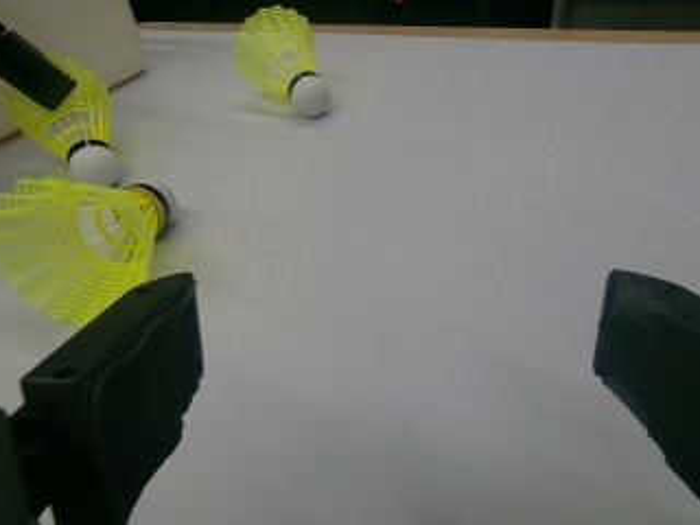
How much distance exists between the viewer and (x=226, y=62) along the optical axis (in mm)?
458

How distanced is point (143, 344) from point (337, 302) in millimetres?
127

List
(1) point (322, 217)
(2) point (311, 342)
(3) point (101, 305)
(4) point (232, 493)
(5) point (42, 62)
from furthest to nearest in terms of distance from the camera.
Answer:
(5) point (42, 62) > (1) point (322, 217) > (3) point (101, 305) > (2) point (311, 342) > (4) point (232, 493)

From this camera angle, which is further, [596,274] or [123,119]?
[123,119]

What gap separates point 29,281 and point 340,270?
0.424 feet

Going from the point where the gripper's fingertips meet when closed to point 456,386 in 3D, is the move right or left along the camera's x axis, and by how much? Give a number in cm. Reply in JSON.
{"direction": "right", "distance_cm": 2.4}

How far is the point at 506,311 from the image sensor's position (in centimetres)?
17.8

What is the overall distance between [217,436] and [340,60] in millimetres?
356

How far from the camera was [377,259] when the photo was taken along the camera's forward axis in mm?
211

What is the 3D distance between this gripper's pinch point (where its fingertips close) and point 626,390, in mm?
51

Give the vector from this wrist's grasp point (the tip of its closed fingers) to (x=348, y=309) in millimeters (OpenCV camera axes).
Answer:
(-11, 12, 78)

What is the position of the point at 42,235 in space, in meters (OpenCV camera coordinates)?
(-0.130, -0.012, 0.202)

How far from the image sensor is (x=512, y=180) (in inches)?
9.60

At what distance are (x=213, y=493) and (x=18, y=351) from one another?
0.383 ft

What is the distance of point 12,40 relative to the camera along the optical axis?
0.845 feet

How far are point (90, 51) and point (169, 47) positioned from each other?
14.0cm

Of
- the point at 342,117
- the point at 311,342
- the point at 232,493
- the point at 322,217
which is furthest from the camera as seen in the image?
the point at 342,117

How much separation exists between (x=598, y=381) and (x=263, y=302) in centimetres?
12.7

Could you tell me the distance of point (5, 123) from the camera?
36.2 cm

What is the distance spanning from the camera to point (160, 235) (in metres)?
0.249

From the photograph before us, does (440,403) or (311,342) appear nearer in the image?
(440,403)

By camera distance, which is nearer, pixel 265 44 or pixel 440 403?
pixel 440 403

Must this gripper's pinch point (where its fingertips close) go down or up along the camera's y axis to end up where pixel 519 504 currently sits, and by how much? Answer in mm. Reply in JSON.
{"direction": "down", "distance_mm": 59}

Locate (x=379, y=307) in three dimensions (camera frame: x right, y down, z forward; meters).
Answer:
(0.012, 0.018, 0.188)

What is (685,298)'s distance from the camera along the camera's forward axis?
0.265ft

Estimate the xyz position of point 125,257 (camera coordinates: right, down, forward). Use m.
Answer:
(-0.106, -0.003, 0.226)

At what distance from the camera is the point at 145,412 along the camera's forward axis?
6.9cm
